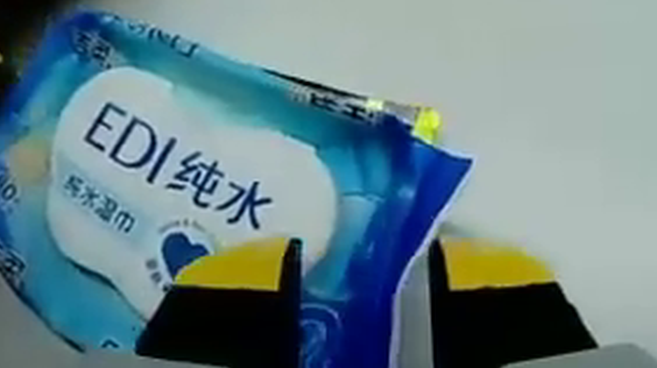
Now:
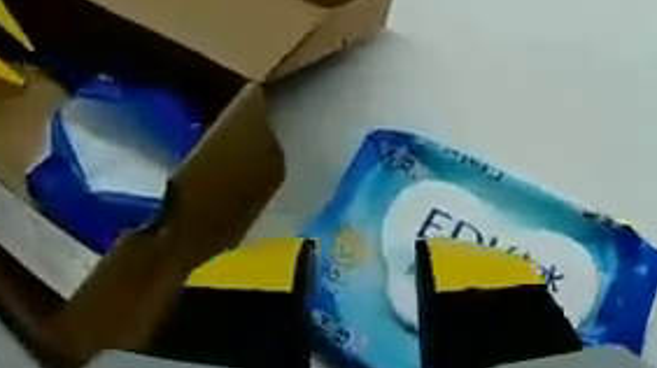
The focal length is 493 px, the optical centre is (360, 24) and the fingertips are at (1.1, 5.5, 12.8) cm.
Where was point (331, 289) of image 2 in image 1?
[5, 208]
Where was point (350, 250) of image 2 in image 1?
[25, 159]
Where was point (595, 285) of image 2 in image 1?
[337, 215]
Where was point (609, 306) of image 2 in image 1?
[363, 250]
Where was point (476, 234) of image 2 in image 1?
[149, 133]
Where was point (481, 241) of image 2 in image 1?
[155, 143]
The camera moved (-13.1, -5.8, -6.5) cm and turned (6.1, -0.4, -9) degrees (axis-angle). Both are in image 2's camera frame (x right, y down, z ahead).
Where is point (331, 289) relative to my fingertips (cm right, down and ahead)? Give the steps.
In image 1: (5, 208)
Lens distortion: too large to triangulate
Depth by eye ≈ 20.0 cm
Right of the camera ≈ -1.3 cm
Down from the camera ≈ 12.0 cm
From the fingertips = (right, down, depth) - fingertips = (-1.3, 12.0, 20.0) - (1.1, 5.5, 12.8) = (-2.4, 6.5, 7.2) cm
Between the fingers? no
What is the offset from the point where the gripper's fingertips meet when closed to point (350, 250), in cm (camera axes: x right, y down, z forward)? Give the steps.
In image 1: (25, 159)
Lens distortion: too large to triangulate
Depth by eye ≈ 21.2 cm
Right of the camera ≈ -0.4 cm
Down from the camera ≈ 10.5 cm
From the fingertips = (right, down, depth) - fingertips = (-0.4, 10.5, 21.2) - (1.1, 5.5, 12.8) = (-1.5, 5.0, 8.4) cm
Between the fingers? no
